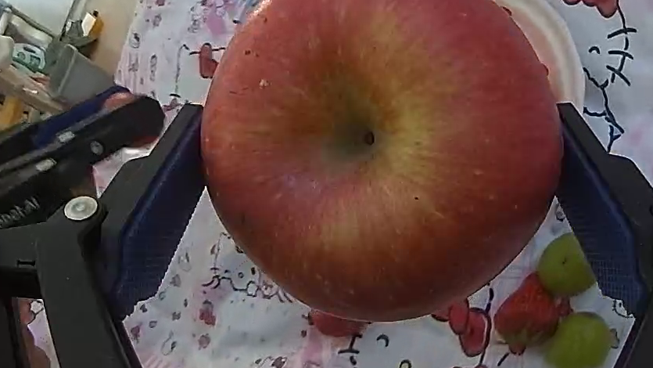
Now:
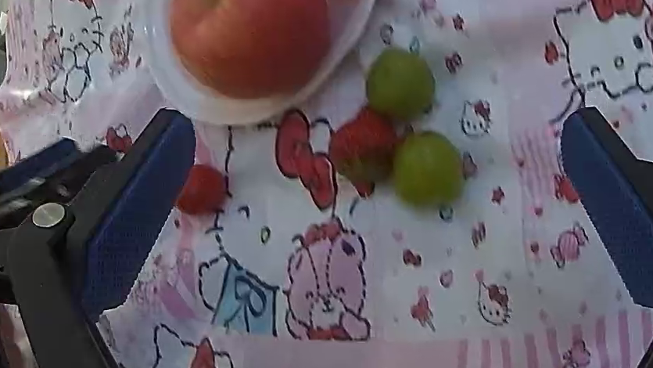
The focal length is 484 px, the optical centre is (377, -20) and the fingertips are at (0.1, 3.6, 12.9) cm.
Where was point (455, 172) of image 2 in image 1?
[604, 348]
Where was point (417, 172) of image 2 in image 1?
[576, 348]
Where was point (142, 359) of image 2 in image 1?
out of view
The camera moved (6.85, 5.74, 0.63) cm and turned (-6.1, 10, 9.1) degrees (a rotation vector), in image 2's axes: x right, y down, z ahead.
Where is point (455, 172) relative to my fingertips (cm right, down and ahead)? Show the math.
Match in image 1: (604, 348)
Lens distortion: too large to triangulate
Depth ≈ 18.3 cm
Right of the camera ≈ 3.2 cm
Down from the camera ≈ 7.8 cm
Offset = (right, down, depth) - fingertips = (3.2, 7.8, 18.3) - (0.1, 3.6, 12.9) = (3.1, 4.2, 5.4) cm
Is that point where the fingertips would close? no
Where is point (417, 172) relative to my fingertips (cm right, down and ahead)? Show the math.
Match in image 1: (576, 348)
Lens distortion: too large to triangulate
Depth ≈ 18.3 cm
Right of the camera ≈ 1.6 cm
Down from the camera ≈ 7.7 cm
Offset = (right, down, depth) - fingertips = (1.6, 7.7, 18.3) - (0.1, 3.6, 12.9) = (1.5, 4.1, 5.4) cm
Is that point where the fingertips would close? no
